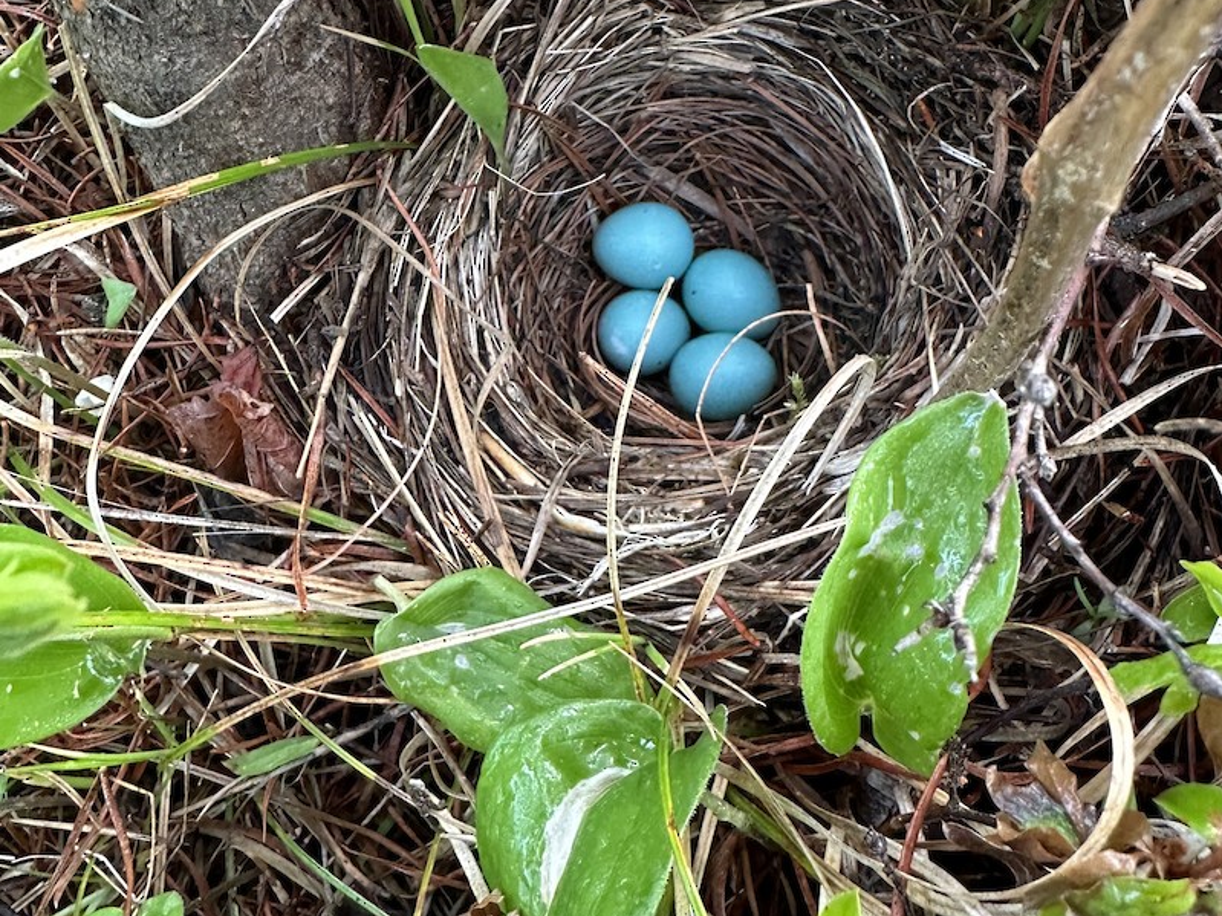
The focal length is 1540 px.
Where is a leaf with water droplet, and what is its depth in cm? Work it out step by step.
Pixel: (912, 583)
Endpoints: (851, 748), (967, 392)
Apparent span = sqrt((967 - 851)^2 + (748 - 392)^2) = 374 px
Physical span: about 5.2 cm
Depth = focal length * physical span / apparent span = 1540 * 5.2 / 374 = 21.4 cm
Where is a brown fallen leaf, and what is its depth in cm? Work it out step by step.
Pixel: (240, 428)
Endpoints: (210, 384), (288, 497)
Apparent span = sqrt((288 - 210)^2 + (497 - 384)^2) = 137 px
Physical span: about 2.6 cm
Depth = focal length * physical span / apparent span = 1540 * 2.6 / 137 = 29.2 cm
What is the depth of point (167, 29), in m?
0.262
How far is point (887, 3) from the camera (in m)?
0.330
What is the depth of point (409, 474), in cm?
29.3
